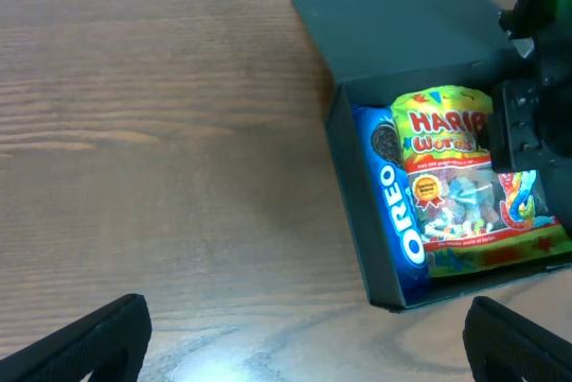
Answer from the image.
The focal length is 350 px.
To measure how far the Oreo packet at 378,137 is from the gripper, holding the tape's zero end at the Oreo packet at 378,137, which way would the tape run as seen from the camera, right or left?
left
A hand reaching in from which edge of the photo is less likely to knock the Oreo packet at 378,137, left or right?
left
